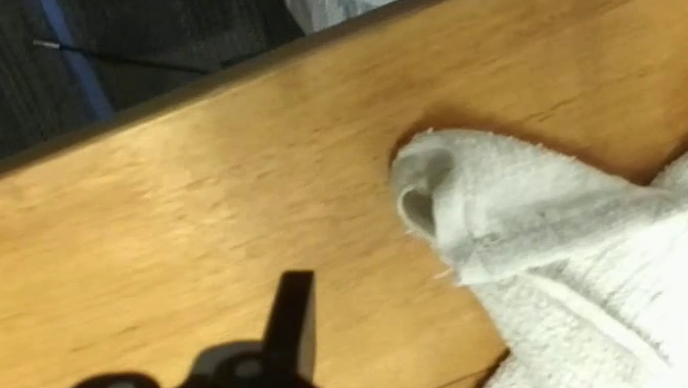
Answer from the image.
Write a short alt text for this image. A white cloth on a wooden tabletop, seen from a camera above a black gripper.
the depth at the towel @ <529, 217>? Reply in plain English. The camera is separated from the towel @ <529, 217> by 239 mm.
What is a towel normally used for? Drying or wiping things
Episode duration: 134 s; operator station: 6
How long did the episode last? The episode lasted 134 s.
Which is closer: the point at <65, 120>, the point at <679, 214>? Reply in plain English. Of the point at <679, 214> and the point at <65, 120>, the one nearer the lens is the point at <679, 214>.
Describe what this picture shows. A crumpled whitish cloth lies on a light brown wooden surface, with part of a black gripper at the bottom and a dark floor area in the top left corner.
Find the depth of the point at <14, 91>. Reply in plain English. From where the picture was taken, the point at <14, 91> is about 1189 mm away.
